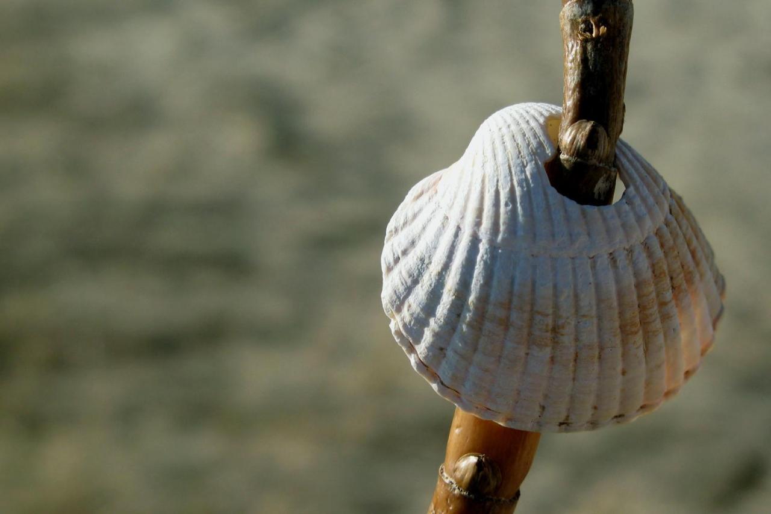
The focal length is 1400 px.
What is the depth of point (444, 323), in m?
0.150
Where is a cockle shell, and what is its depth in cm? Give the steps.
Location: (548, 284)
Edge pixels: (391, 224), (708, 346)
Size in pixels = √((708 − 391)² + (346 − 224)²) = 340 px
Real size ≈ 3.6 cm
Distance from the camera = focal length × real size / size in pixels = 1400 × 3.6 / 340 = 14.8 cm
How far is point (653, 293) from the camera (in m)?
0.148
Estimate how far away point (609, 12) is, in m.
0.143
